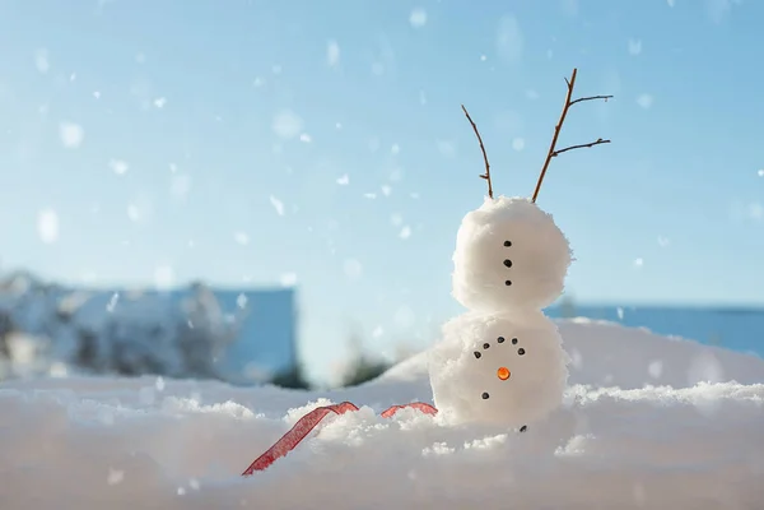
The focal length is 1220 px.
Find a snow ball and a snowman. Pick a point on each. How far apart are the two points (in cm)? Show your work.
Snow ball: pixel (498, 369), depth ≈ 83.1 cm
Snowman: pixel (506, 310), depth ≈ 84.8 cm
Offset across the image ≈ 4.0 cm
Depth offset = 84.8 - 83.1 = 1.7 cm
Straight-line distance = √(offset across the image² + depth offset²) = √(4.0² + 1.7²) = 4.3 cm
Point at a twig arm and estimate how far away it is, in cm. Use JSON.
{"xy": [484, 154], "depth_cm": 89.0}
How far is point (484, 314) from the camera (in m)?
0.863
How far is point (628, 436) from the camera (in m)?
0.750
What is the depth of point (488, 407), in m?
0.829
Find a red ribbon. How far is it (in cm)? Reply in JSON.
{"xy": [311, 425], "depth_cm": 81.9}
